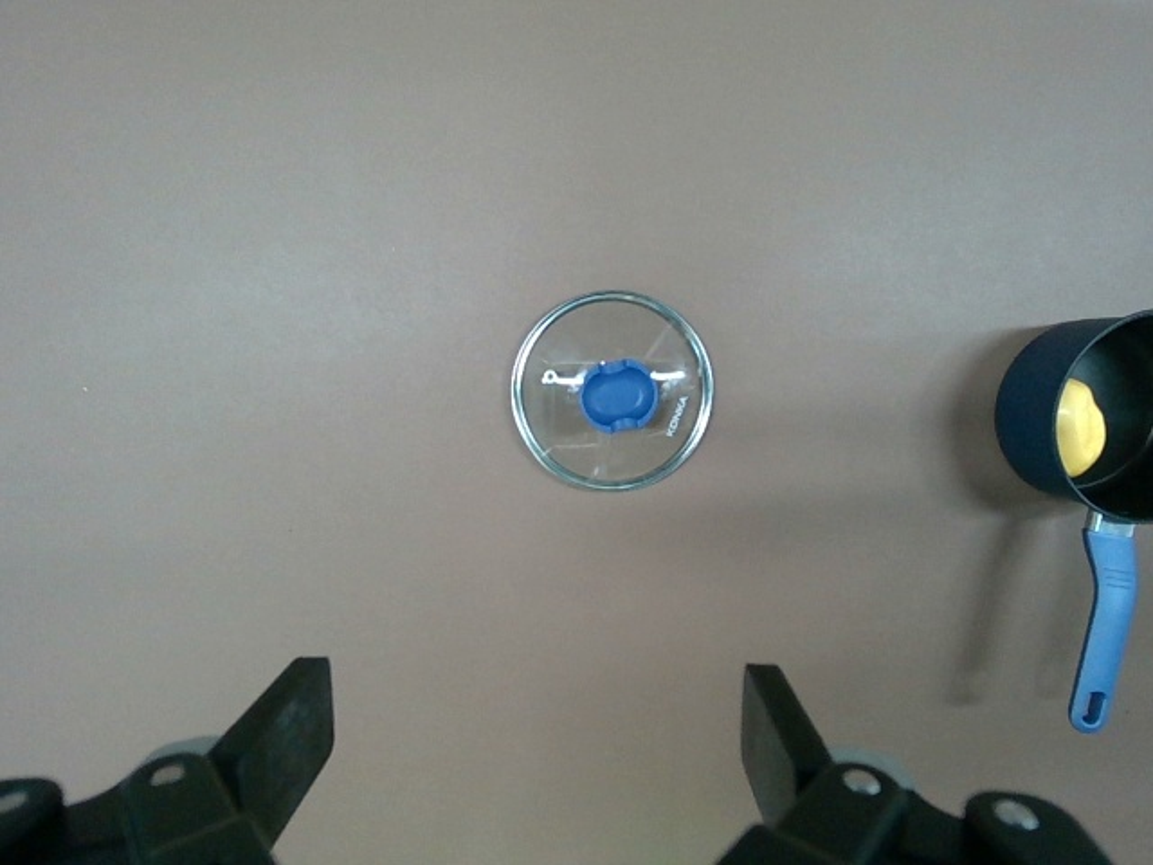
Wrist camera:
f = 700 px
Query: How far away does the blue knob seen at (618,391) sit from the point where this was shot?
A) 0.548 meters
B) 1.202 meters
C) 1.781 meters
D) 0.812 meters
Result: A
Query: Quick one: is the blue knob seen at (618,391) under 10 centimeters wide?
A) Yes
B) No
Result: A
